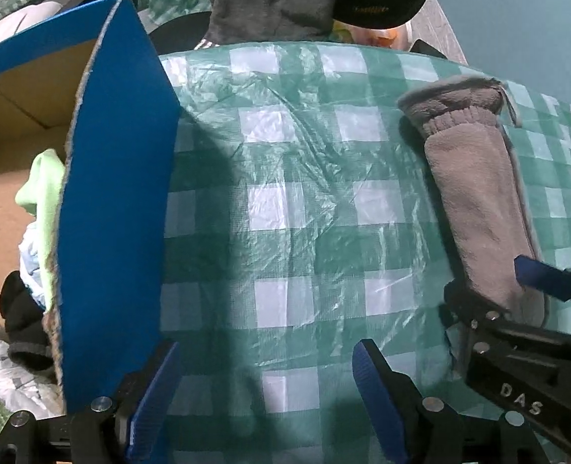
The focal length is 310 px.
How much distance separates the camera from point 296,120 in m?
0.199

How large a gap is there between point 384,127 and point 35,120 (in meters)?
0.269

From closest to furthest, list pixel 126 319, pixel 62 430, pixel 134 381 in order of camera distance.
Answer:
pixel 62 430
pixel 134 381
pixel 126 319

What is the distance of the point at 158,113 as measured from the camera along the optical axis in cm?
15.3

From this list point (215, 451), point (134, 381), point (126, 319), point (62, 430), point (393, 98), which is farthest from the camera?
point (393, 98)

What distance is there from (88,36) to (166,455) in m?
0.258

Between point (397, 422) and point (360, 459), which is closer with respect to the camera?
point (397, 422)

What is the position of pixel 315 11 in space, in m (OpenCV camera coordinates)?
(0.052, -0.347, 0.383)

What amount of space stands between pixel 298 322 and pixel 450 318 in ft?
0.359

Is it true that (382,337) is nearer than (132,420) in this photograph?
No

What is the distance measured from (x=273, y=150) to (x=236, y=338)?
0.121 meters

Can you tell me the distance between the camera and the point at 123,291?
0.117 metres

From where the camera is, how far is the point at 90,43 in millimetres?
109

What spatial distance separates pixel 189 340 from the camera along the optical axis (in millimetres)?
172

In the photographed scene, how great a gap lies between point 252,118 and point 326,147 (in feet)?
0.174

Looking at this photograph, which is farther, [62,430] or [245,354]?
[245,354]

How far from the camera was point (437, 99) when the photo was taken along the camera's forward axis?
0.502 feet

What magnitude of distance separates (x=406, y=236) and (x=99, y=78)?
19.1cm

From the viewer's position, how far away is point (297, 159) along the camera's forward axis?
19.5 centimetres

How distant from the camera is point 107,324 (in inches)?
3.90

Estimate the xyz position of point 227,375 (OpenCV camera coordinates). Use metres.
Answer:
(-0.035, 0.088, 0.170)

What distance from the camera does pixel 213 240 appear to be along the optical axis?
0.183 meters

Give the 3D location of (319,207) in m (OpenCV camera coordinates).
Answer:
(0.021, -0.015, 0.191)
